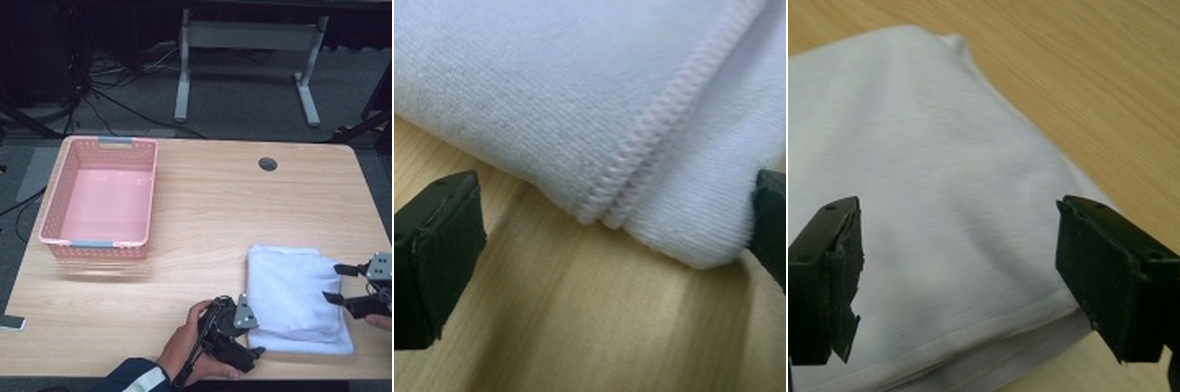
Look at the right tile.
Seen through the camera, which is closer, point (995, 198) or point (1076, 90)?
point (995, 198)

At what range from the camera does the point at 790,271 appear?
0.205 feet

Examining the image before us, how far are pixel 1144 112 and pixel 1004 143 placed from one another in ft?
0.363

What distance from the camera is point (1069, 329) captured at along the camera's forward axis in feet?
0.518

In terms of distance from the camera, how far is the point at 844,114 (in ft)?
0.635

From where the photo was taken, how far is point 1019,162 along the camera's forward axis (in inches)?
7.60

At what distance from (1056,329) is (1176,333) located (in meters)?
0.091

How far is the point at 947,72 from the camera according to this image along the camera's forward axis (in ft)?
0.732

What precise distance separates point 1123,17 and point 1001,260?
0.840 ft

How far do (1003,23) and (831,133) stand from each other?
6.72 inches

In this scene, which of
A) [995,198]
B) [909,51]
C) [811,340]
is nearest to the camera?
[811,340]

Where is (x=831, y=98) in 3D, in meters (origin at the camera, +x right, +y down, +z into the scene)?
(-0.089, -0.057, 0.196)

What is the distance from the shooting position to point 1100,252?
0.274 ft

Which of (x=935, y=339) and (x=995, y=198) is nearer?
(x=935, y=339)

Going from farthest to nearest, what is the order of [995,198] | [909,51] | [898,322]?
[909,51] → [995,198] → [898,322]

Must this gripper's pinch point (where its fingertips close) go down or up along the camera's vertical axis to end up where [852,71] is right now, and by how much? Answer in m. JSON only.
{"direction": "up", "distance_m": 0.086}

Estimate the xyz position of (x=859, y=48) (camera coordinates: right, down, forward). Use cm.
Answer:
(-8.1, -9.6, 22.0)

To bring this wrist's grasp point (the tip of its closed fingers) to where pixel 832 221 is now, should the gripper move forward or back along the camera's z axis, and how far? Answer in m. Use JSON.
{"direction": "back", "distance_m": 0.032}

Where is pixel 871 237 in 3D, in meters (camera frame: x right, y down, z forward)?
(-0.052, 0.019, 0.159)

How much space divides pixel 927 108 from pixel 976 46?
0.269 ft

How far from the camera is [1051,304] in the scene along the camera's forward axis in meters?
0.155

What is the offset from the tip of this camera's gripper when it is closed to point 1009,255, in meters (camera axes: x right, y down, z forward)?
(0.020, 0.019, 0.056)

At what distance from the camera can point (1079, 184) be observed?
196mm

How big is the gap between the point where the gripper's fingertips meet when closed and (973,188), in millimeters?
75

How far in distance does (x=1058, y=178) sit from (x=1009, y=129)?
40 mm

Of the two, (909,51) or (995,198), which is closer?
(995,198)

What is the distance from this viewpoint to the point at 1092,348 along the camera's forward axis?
0.529 ft
